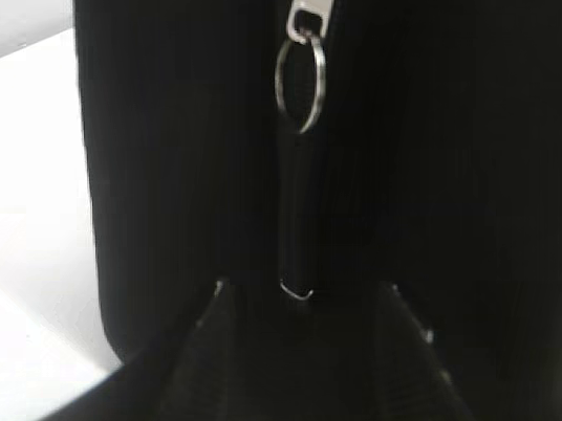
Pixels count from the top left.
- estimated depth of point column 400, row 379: 0.10 metres
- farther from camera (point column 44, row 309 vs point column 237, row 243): point column 44, row 309
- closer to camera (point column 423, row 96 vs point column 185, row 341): point column 185, row 341
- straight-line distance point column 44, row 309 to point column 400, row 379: 0.17 metres
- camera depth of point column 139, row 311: 0.18 metres
